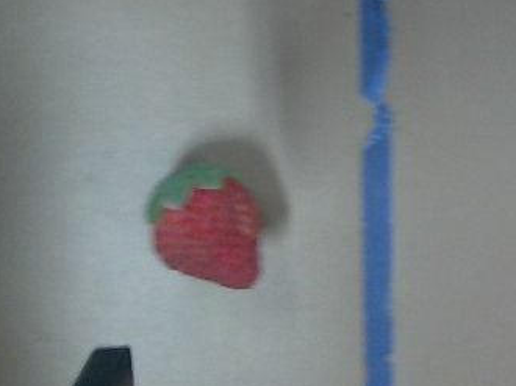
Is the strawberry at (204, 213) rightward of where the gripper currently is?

no

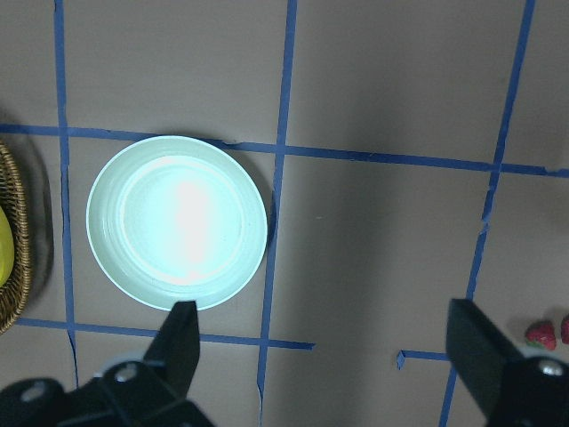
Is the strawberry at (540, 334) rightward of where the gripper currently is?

yes

